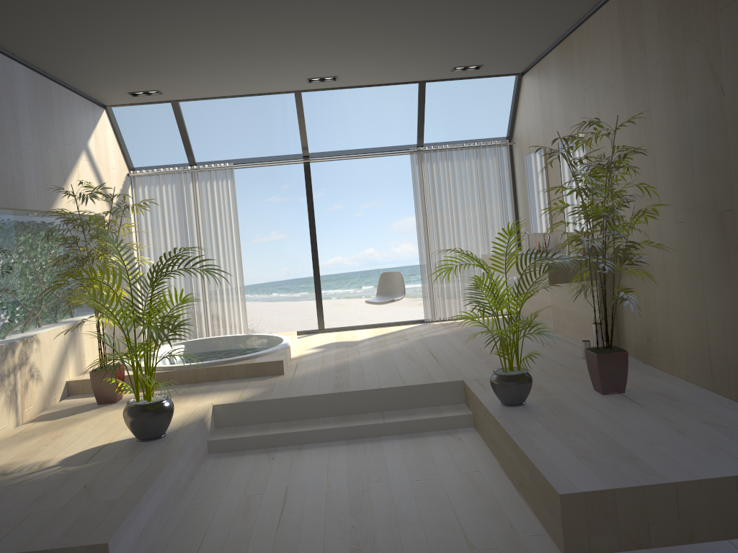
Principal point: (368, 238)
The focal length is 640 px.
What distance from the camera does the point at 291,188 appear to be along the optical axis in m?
17.8

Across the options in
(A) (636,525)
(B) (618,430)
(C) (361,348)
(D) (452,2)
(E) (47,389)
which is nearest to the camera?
(A) (636,525)

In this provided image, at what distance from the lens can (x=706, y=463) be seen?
9.20 ft

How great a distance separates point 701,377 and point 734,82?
1.80 metres

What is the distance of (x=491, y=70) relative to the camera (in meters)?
6.82

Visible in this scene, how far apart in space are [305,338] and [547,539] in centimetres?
476

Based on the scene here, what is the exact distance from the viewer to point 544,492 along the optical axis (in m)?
2.84

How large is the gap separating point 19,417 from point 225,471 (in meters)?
1.71

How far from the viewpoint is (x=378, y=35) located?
5253 millimetres

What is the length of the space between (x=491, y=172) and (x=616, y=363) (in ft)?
13.1

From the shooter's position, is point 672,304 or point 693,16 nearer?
point 693,16

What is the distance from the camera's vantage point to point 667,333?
436 cm

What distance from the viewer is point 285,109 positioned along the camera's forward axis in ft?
58.3

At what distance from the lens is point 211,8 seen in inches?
170

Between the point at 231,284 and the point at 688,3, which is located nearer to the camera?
the point at 688,3

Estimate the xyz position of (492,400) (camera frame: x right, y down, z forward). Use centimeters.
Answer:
(79, 104, 408)

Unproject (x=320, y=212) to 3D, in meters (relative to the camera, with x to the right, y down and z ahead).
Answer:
(-1.36, -0.73, 17.87)

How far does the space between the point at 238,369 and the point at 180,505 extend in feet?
6.36

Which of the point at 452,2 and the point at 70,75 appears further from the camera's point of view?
the point at 70,75

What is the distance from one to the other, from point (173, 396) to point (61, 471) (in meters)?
1.55

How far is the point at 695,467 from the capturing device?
9.08 feet

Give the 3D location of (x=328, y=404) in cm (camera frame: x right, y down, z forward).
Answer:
(-30, 121, 464)

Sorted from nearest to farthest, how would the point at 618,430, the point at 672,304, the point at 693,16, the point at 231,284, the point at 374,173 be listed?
the point at 618,430 → the point at 693,16 → the point at 672,304 → the point at 231,284 → the point at 374,173
